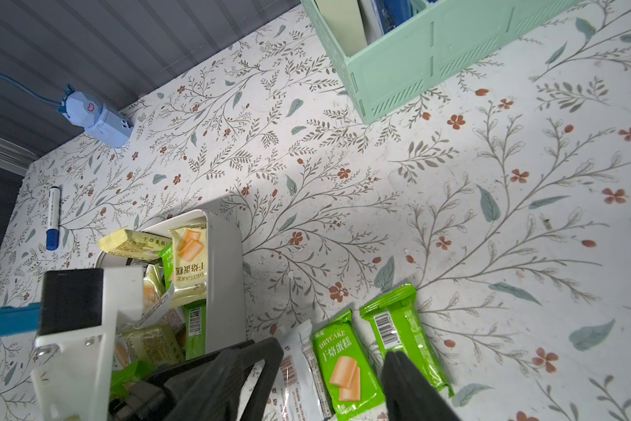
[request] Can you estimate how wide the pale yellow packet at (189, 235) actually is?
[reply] 3.6 cm, roughly.
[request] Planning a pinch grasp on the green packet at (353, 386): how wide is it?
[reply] About 4.3 cm.
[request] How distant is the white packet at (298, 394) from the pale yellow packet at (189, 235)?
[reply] Somewhere around 19.0 cm.
